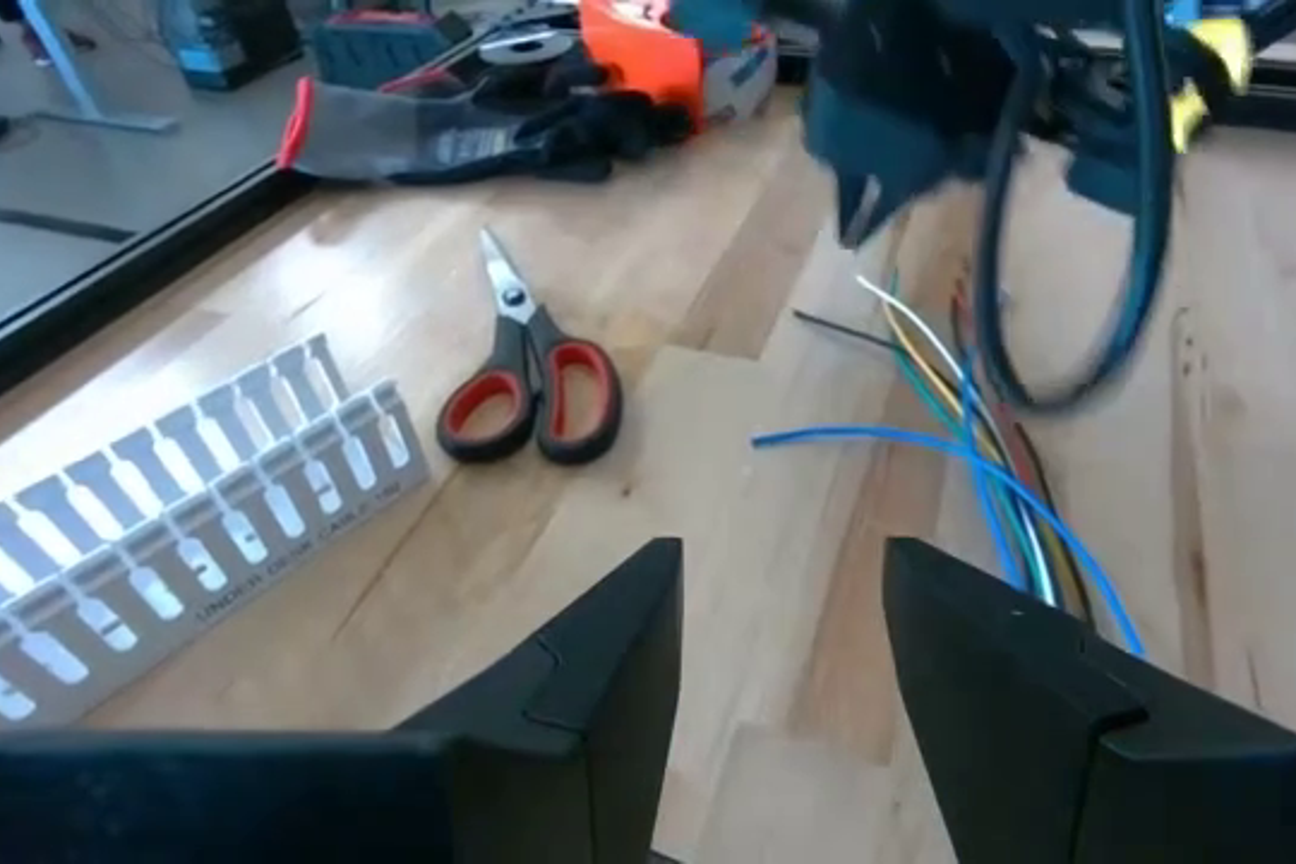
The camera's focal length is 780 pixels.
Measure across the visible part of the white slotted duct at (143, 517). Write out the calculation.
Actual span ≈ 6.9 cm
Edges: (106, 446), (200, 627)
Span in the image = √((200 - 106)² + (627 - 446)²) = 204 px
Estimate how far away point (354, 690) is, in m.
0.238
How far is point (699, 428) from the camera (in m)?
0.315
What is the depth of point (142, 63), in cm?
357.5
